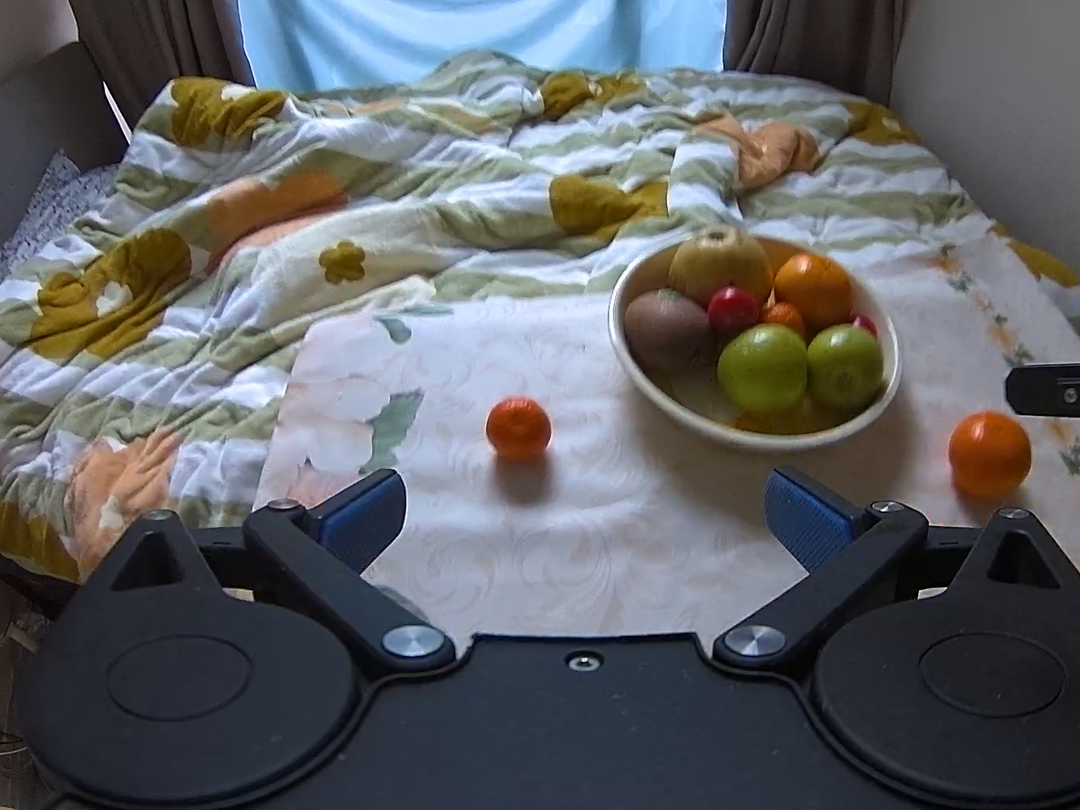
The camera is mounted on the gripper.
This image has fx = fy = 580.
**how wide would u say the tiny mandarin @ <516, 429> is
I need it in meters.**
about 0.037 m

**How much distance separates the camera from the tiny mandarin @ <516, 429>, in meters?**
about 0.318 m

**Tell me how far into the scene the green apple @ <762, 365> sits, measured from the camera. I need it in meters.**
about 0.320 m

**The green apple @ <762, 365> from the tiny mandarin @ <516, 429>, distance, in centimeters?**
about 14.3 cm

